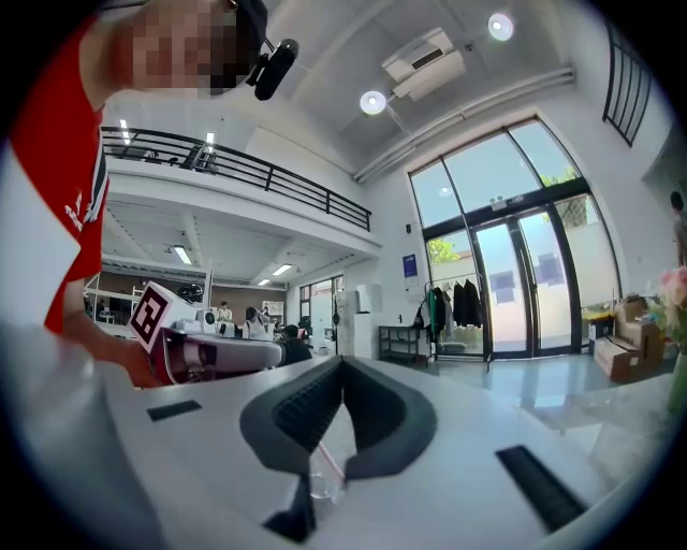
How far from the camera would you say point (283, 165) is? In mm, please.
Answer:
Roughly 2907mm
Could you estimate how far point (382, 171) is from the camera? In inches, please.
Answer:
Roughly 150in
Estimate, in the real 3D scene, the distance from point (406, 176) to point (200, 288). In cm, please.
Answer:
Roughly 454cm
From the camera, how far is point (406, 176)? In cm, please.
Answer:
Roughly 339cm
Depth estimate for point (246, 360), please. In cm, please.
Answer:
Roughly 13cm
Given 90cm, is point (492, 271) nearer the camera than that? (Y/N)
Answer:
N
